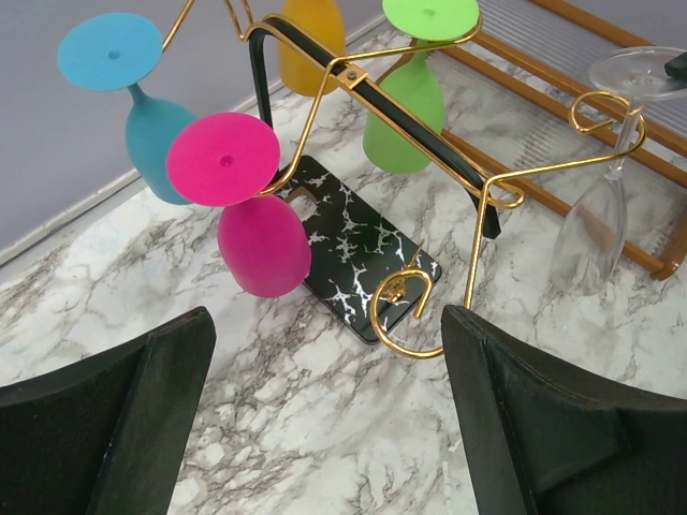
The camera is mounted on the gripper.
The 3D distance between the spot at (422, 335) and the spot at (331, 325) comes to 11.4 centimeters.
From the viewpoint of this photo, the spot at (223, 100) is 65.1 centimeters away.
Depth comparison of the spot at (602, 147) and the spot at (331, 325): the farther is the spot at (602, 147).
